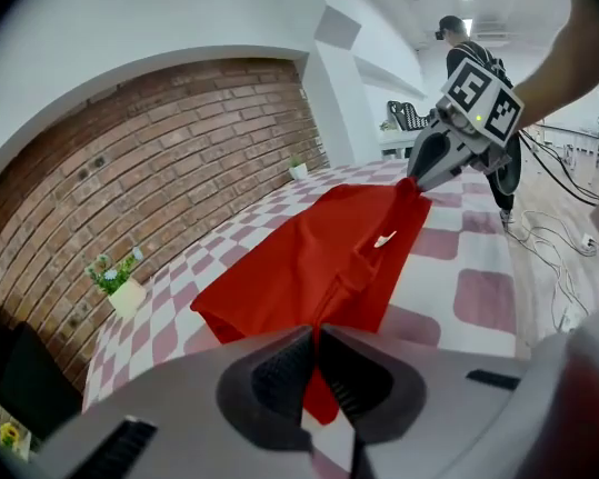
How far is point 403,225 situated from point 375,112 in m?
1.923

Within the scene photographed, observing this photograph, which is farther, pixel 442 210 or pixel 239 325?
pixel 442 210

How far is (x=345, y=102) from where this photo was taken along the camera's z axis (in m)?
0.804

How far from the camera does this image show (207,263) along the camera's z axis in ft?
1.310

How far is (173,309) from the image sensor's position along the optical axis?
11.11 inches

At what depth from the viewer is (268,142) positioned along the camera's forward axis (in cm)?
76.1

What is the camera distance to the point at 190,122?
20.59 inches

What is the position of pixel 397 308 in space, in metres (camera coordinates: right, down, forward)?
(0.093, 0.066, 0.139)

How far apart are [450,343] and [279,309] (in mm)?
168

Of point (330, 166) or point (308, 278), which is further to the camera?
point (330, 166)

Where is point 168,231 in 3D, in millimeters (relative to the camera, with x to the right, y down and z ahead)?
(-485, -31, 542)

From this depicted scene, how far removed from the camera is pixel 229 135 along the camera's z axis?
636mm

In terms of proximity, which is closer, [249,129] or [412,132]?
[249,129]

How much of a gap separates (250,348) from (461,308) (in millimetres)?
174

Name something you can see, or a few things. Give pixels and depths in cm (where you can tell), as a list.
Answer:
- white label [385, 239]: 20.6 cm
- small potted plant [122, 283]

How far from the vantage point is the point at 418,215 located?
0.739 ft

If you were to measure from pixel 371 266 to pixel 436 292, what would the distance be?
0.076 metres

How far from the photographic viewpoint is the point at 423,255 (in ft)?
0.574
